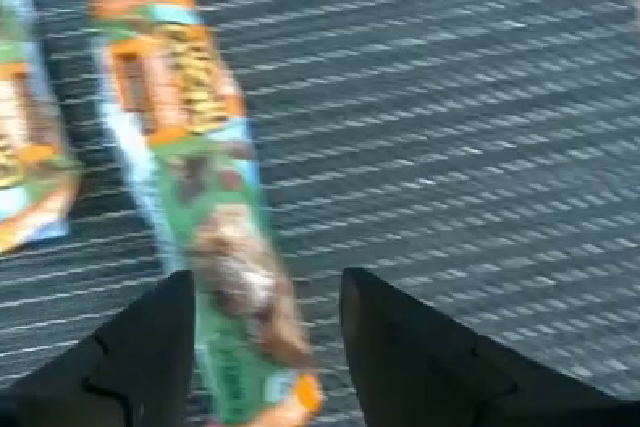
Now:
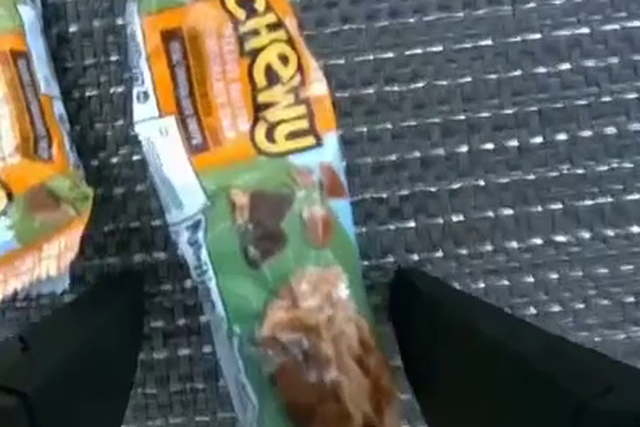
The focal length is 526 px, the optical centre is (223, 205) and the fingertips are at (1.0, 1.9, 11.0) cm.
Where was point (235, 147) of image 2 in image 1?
[171, 130]
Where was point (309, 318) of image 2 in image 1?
[225, 237]
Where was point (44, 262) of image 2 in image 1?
[47, 215]
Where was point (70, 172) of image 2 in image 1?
[65, 151]
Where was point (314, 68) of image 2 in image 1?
[228, 76]
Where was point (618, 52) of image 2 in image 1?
[442, 56]
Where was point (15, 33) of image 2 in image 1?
[23, 61]
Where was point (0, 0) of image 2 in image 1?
[11, 40]
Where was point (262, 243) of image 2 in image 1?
[191, 189]
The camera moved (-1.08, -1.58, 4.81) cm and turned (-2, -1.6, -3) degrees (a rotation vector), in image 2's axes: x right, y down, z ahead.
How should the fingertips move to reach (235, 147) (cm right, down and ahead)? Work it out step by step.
In image 1: (171, 130)
Lens distortion: small
Corrected for the turn = (171, 130) rotated by (2, 1.6, 3) degrees = (190, 109)
Shift in x = 190 - 235 = -45 px
Pixels from centre = 190 - 223 = -33 px
Depth = (focal length · move right - pixels from centre · move ahead) / shift = (526 · (-1.08) - (-33) · 4.81) / (-45) = (-568.08 - (-158.73)) / (-45) = -409.35 / (-45) = 9.1 cm
Right of the camera = (x - centre x) · depth / focal length = (235 - 223) · 9.1 / 526 = 0.2 cm
Down from the camera = (y - centre y) · depth / focal length = (147 - 205) · 9.1 / 526 = -1.0 cm
From the fingertips = (right, down, depth) - fingertips = (0.2, -1.0, 9.1) - (1.0, 1.9, 11.0) = (-0.8, -2.9, -1.9) cm
Between the fingers? no
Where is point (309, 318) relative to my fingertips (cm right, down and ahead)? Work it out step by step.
In image 1: (225, 237)
Lens distortion: small
Corrected for the turn = (225, 237) rotated by (2, 1.6, 3) degrees = (238, 219)
Shift in y = 219 - 318 = -99 px
Pixels from centre = 219 - 205 = 14 px
Depth = (focal length · move down - pixels from centre · move ahead) / shift = (526 · (-1.58) - 14 · 4.81) / (-99) = (-831.08 - 67.34) / (-99) = -898.42 / (-99) = 9.1 cm
Right of the camera = (x - centre x) · depth / focal length = (309 - 223) · 9.1 / 526 = 1.5 cm
Down from the camera = (y - centre y) · depth / focal length = (318 - 205) · 9.1 / 526 = 2.0 cm
From the fingertips = (right, down, depth) - fingertips = (1.5, 2.0, 9.1) - (1.0, 1.9, 11.0) = (0.5, 0.1, -1.9) cm
Between the fingers? yes
